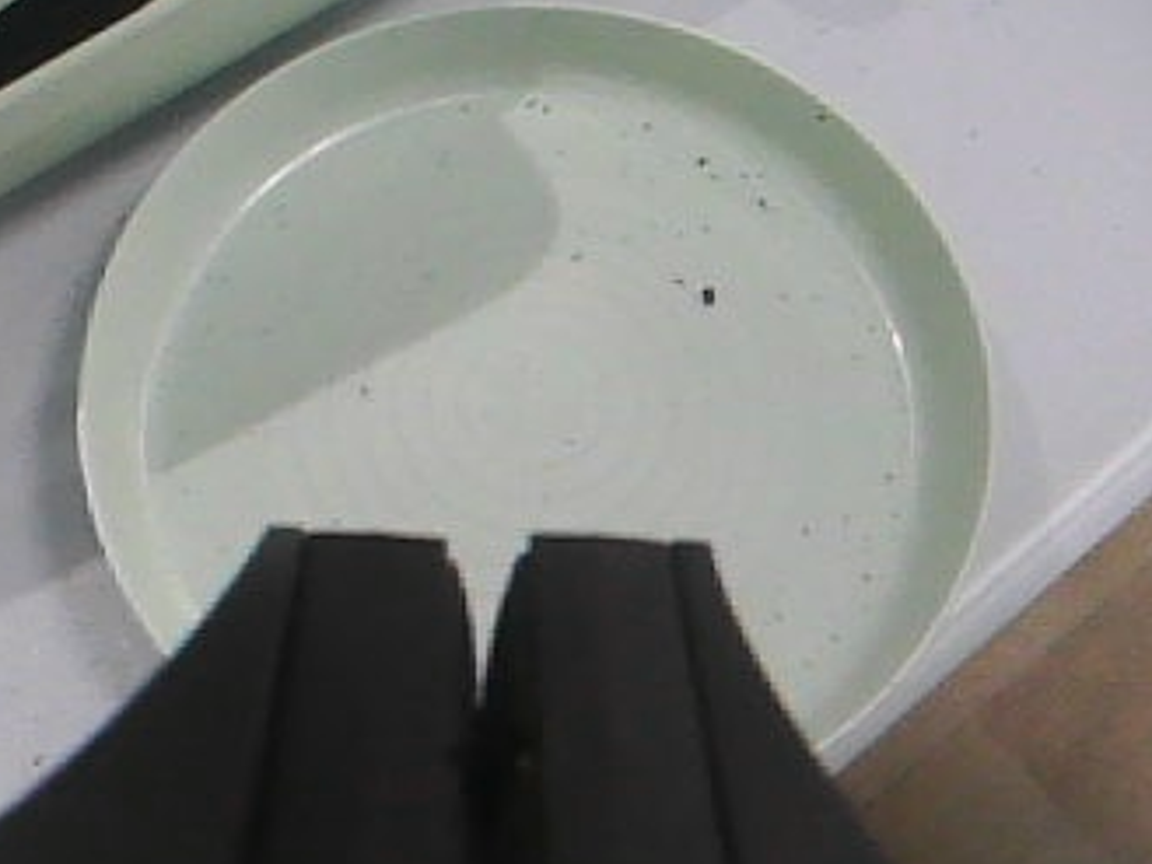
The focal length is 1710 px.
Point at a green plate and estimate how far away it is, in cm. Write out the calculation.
Pixel: (505, 274)
Edge pixels: (101, 287), (985, 416)
Apparent size = √((985 − 101)² + (416 − 287)²) = 893 px
True size ≈ 18.4 cm
Depth = focal length × true size ÷ apparent size = 1710 × 18.4 ÷ 893 = 35.2 cm
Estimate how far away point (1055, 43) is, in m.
0.42
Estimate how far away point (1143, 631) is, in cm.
113.5
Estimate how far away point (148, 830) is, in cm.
7.9
